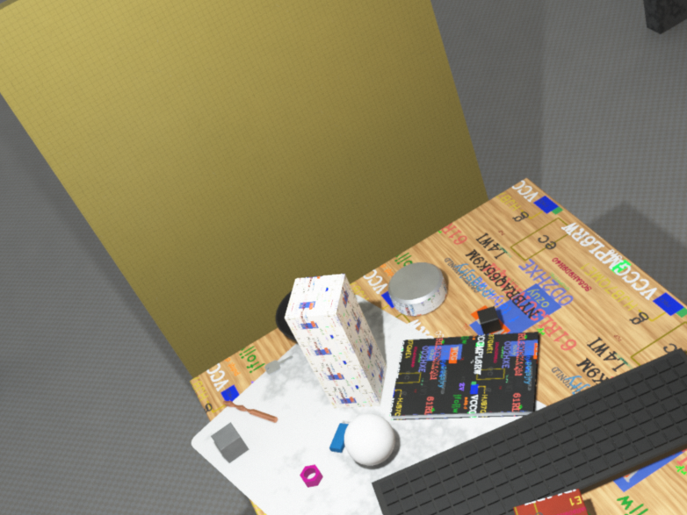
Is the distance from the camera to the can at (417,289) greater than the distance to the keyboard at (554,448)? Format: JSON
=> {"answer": true}
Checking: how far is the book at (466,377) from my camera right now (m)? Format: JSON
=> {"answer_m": 1.32}
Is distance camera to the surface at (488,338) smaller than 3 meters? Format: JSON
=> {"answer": true}
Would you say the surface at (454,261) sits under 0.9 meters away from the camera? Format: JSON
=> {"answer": false}
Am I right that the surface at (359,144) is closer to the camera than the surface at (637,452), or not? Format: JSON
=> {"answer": false}
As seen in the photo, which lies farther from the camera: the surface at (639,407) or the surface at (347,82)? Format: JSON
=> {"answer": "surface at (347,82)"}
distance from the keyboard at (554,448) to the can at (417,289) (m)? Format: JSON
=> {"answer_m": 0.34}
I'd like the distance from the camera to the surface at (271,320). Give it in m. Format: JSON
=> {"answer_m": 1.80}
